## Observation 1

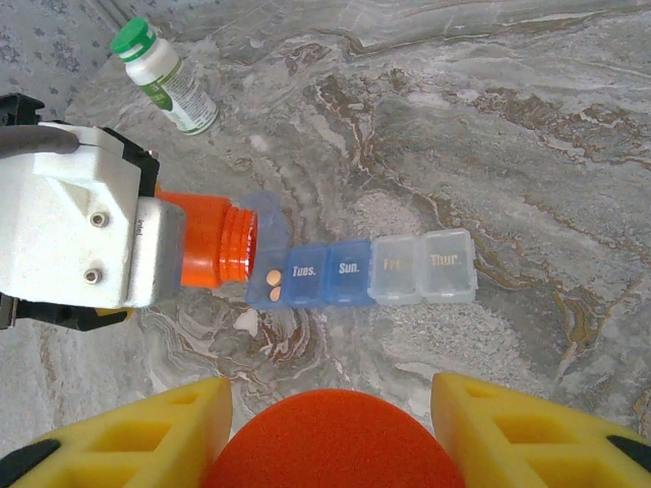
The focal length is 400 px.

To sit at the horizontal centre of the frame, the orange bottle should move right.
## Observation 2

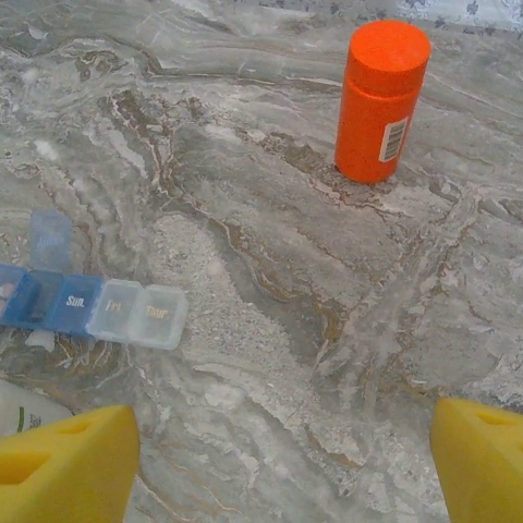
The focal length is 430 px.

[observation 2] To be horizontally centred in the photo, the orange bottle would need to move left.
